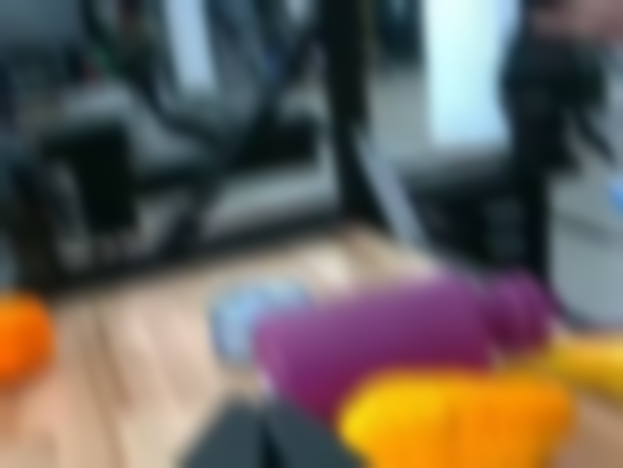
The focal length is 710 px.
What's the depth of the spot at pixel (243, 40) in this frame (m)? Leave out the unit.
4.228
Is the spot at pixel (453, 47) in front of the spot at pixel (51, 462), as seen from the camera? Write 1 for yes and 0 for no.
0
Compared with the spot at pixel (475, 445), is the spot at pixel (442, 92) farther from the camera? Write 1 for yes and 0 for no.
1
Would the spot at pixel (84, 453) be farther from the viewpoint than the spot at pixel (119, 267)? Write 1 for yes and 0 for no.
0
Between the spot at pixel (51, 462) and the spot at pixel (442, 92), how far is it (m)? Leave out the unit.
3.692
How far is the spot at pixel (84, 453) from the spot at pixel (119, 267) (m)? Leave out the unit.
0.332
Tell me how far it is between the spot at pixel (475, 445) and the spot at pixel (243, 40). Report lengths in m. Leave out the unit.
4.093
